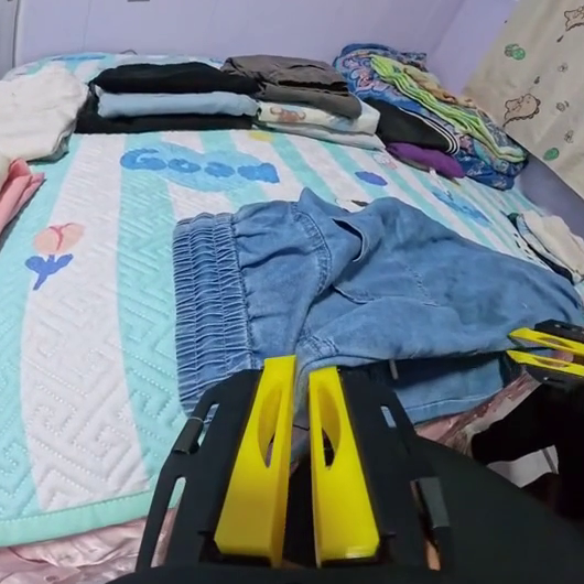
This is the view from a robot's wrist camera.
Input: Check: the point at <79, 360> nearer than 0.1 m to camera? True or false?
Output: false
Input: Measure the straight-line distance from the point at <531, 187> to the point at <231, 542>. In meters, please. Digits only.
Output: 1.899
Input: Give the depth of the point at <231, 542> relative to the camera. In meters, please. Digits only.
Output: 0.053
